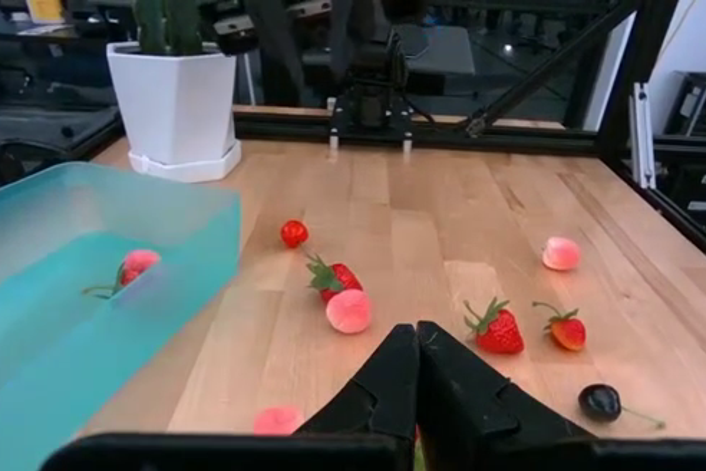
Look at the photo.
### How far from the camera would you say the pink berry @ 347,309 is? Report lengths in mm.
343

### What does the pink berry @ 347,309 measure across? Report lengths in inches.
1.3

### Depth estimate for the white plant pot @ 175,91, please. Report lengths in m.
0.485

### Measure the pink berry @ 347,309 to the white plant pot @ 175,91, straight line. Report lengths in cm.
31.9

